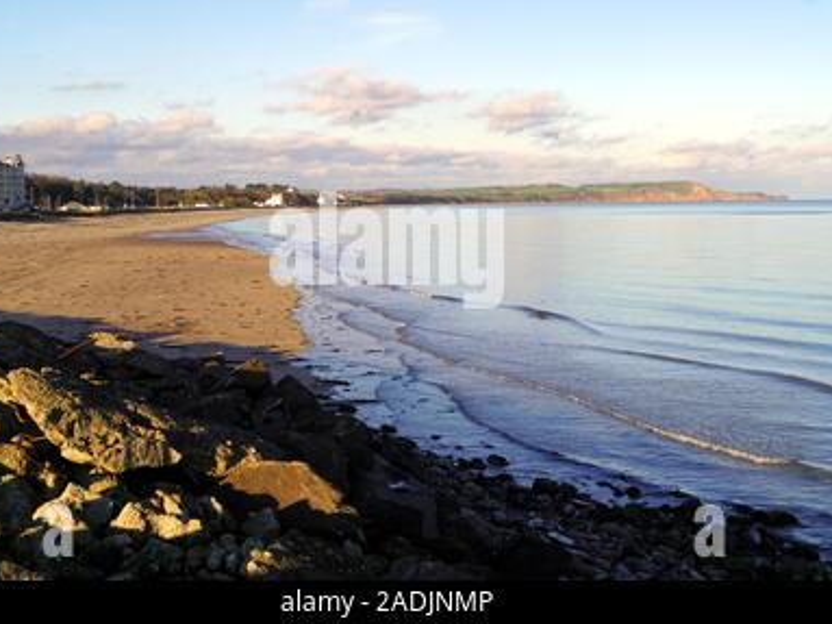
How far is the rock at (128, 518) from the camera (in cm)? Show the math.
Edge pixels: (109, 523), (146, 523)
Physical size ~ 22.6 cm
Size in the image = 146 - 109 = 37 px
Focal length ~ 890 px
Distance from the camera = focal length * physical size / size in the image = 890 * 22.6 / 37 = 543.6 cm
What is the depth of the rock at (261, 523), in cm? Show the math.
Edge pixels: (242, 524), (280, 524)
Physical size ~ 24.7 cm
Size in the image = 280 - 242 = 38 px
Distance from the camera = focal length * physical size / size in the image = 890 * 24.7 / 38 = 578.5 cm
